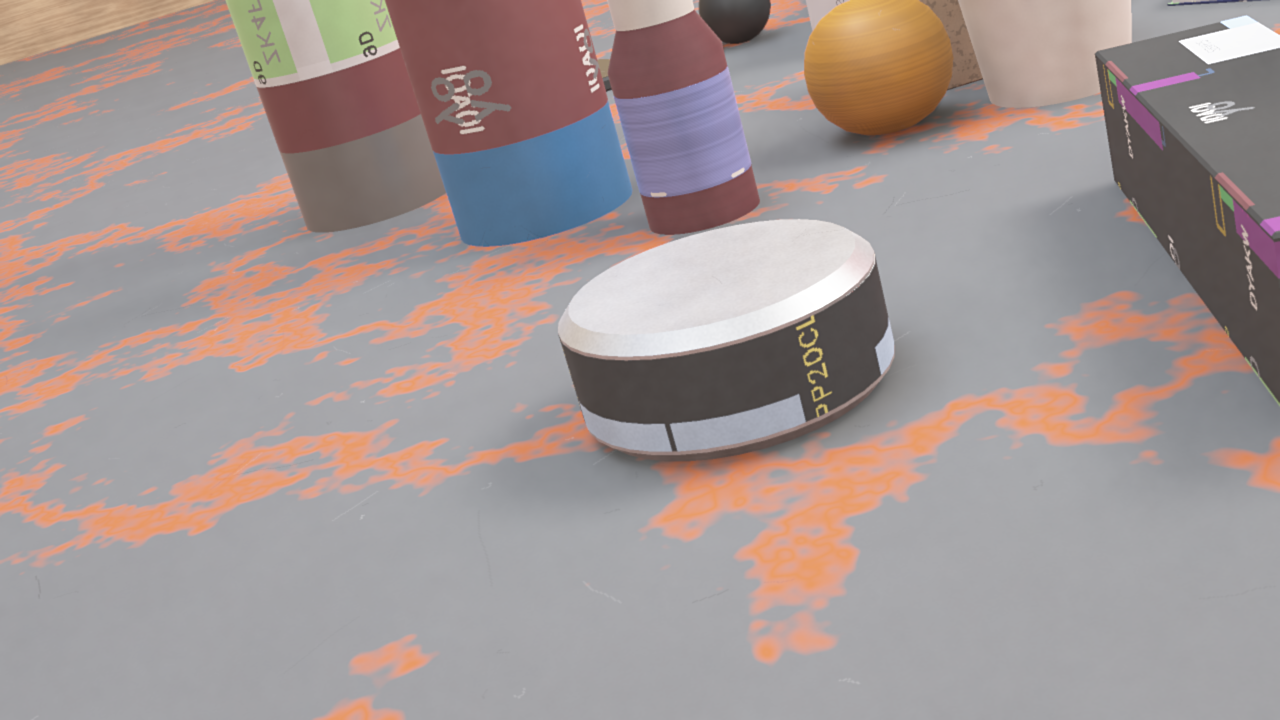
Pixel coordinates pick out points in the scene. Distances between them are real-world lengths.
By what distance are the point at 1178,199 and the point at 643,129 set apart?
217 mm

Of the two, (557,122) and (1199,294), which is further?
(557,122)

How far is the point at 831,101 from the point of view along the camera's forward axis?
598 mm

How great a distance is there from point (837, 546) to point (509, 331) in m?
0.214

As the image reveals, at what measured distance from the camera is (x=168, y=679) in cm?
33.9

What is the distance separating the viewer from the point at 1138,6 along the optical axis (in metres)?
0.711

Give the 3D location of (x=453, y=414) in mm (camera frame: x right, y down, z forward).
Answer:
(-55, 16, 447)

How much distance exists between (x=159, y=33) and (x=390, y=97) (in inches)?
68.00

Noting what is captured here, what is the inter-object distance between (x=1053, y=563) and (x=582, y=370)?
0.446 feet

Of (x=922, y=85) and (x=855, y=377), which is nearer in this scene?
(x=855, y=377)

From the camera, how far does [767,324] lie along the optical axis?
14.01 inches

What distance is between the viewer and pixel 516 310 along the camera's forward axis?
52.6 centimetres

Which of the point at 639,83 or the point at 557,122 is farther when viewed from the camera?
the point at 557,122

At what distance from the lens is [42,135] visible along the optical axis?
55.70 inches

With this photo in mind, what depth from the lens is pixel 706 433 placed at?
36.4 cm

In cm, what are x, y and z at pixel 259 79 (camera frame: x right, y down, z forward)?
(-17.7, -13.0, 70.0)

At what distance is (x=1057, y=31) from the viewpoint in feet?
1.889
